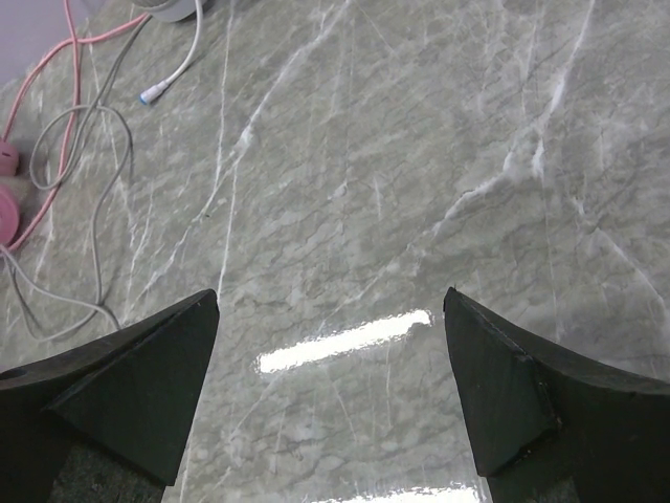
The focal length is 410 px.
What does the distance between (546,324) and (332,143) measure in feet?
0.588

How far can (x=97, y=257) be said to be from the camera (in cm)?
38.9

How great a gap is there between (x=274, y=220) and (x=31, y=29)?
45.2cm

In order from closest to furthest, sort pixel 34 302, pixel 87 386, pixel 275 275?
pixel 87 386 → pixel 275 275 → pixel 34 302

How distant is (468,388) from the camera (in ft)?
0.395

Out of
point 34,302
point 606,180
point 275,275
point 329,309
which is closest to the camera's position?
point 606,180

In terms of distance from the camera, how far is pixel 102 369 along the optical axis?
81 mm

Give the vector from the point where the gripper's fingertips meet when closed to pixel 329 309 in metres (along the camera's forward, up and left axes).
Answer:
(0.117, -0.020, 0.003)

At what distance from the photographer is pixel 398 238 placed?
255 mm

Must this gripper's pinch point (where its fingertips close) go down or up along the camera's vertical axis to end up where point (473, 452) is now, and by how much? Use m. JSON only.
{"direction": "down", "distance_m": 0.039}

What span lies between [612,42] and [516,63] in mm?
48

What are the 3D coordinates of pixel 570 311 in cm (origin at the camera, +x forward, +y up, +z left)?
(20.5, -3.1, -11.4)

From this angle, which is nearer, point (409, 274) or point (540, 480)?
point (540, 480)

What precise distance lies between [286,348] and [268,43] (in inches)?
9.73

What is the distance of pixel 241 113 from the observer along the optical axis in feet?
1.111

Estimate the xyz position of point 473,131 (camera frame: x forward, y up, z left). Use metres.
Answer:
(0.246, 0.071, -0.079)

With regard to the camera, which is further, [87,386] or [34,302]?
[34,302]

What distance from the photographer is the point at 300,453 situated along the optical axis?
0.256 metres

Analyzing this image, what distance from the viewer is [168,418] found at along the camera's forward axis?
10.9 centimetres

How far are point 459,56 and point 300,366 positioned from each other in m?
0.223

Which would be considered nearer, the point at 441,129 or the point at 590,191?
the point at 590,191

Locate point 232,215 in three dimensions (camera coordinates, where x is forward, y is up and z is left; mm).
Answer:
(321, 26, 85)

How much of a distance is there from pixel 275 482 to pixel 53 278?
0.319m

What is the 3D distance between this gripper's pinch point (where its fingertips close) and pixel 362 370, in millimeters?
114

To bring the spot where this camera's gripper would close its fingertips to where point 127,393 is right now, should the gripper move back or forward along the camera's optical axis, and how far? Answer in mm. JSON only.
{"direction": "back", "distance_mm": 60}

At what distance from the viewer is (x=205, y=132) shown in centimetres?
35.3

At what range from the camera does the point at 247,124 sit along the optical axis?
333 mm
